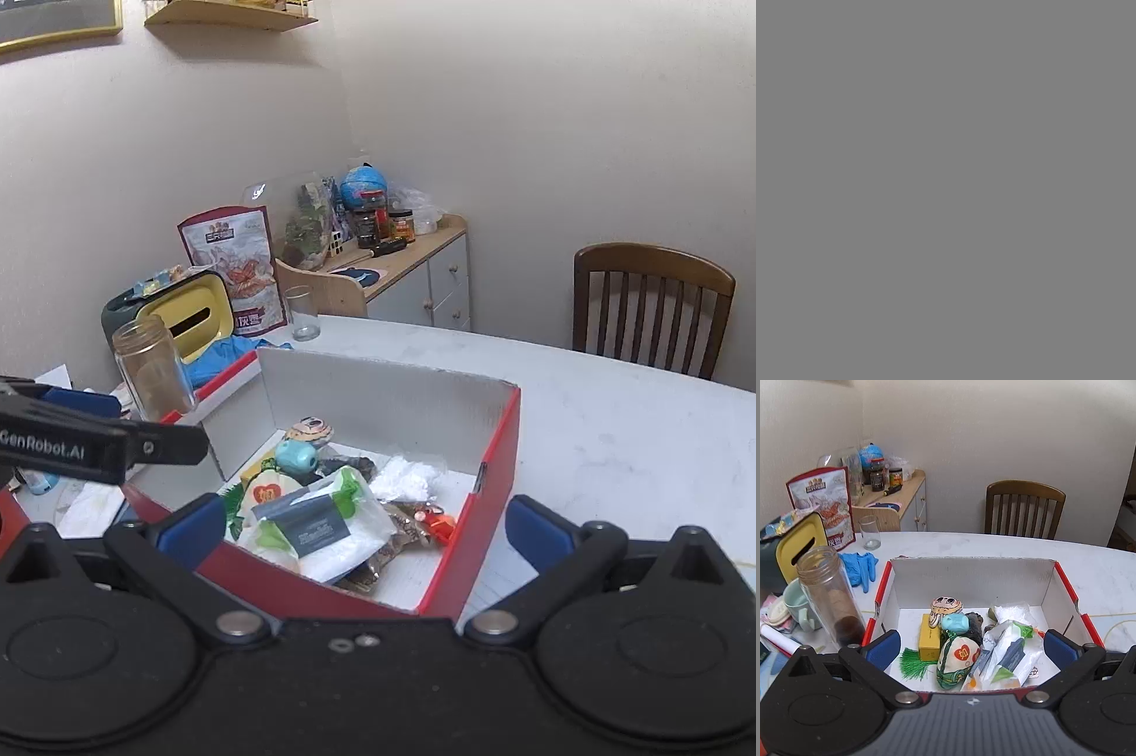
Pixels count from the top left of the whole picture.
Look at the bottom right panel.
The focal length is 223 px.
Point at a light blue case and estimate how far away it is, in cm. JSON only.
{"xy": [955, 622], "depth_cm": 30.2}
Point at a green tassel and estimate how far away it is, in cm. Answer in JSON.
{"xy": [912, 662], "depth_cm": 31.0}
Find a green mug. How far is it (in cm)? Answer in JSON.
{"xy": [797, 608], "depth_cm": 27.9}
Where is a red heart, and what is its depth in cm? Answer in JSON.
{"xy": [962, 652], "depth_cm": 27.0}
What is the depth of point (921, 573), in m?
0.358
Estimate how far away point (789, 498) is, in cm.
41.3
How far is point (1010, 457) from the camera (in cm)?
106.5
